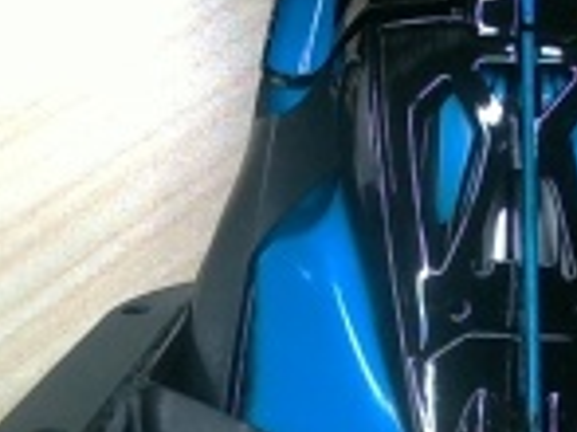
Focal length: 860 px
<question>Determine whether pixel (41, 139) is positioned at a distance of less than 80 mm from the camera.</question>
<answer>no</answer>
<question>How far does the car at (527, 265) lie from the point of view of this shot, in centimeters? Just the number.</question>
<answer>7</answer>
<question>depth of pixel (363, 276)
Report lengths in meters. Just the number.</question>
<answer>0.08</answer>
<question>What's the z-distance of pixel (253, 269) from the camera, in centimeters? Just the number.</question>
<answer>8</answer>
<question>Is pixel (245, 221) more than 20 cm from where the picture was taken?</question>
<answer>no</answer>
